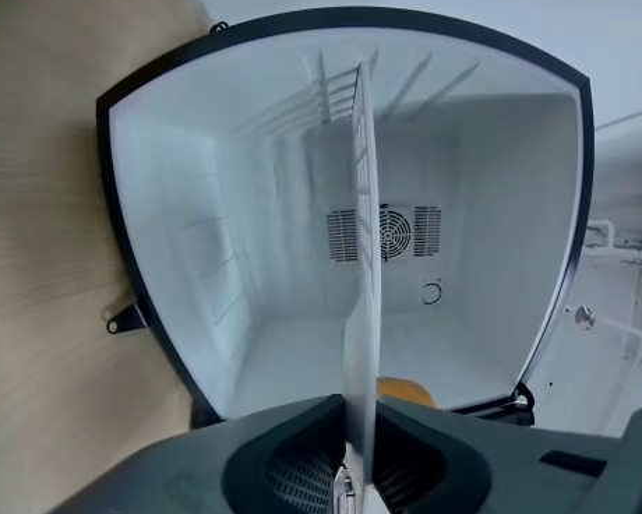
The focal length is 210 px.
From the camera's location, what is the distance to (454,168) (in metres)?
0.290

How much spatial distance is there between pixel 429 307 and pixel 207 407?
0.400 meters

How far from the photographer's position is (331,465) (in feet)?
0.246

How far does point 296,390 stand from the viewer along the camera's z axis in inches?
9.97

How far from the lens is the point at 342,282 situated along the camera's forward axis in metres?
0.398

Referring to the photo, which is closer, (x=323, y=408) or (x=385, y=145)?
(x=323, y=408)

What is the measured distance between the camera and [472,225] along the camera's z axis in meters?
0.278

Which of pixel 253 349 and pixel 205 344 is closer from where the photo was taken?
pixel 205 344

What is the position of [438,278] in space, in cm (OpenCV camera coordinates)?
(21.3, 3.5, 34.4)

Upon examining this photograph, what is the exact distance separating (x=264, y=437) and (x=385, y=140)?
1.149ft

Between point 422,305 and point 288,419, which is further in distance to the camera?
point 422,305

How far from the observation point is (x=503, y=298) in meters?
0.211

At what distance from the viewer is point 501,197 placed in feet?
0.679

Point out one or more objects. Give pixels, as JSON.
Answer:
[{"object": "plate", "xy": [364, 287]}, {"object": "orange", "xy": [404, 390]}]

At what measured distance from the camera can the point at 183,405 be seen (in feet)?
0.676

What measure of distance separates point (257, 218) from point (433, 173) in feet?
0.972

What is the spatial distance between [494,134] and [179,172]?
14.26 inches

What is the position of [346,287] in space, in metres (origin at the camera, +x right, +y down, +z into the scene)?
(0.049, 0.057, 0.399)
